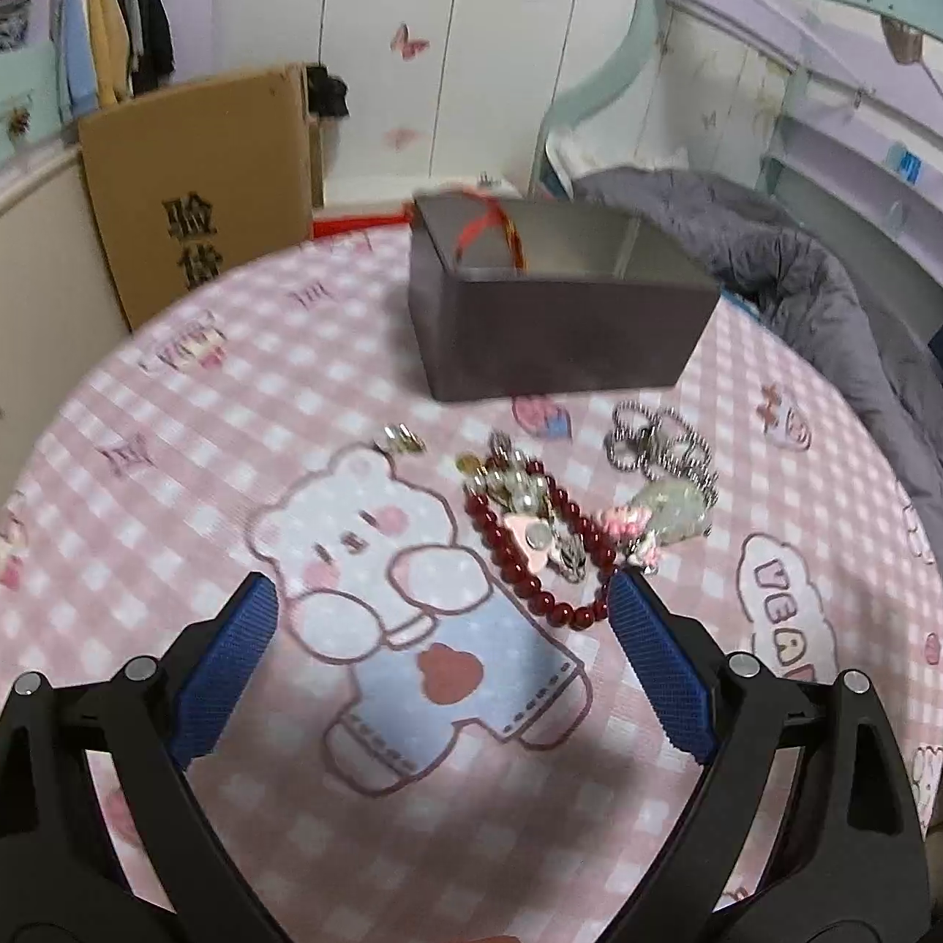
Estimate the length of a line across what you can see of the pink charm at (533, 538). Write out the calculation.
Actual span ≈ 2.1 cm
Endpoints: (520, 514), (547, 562)
Span in the image = √((547 - 520)² + (562 - 514)²) = 55 px
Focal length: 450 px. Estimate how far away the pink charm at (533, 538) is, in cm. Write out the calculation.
Distance = focal length × actual span / span in the image = 450 × 2.1 / 55 = 17.2 cm
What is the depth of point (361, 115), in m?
1.150
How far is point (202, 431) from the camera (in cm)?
18.4
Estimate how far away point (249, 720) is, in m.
0.114
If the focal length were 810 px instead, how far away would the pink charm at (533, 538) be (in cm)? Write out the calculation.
Distance = focal length × actual span / span in the image = 810 × 2.1 / 55 = 30.9 cm
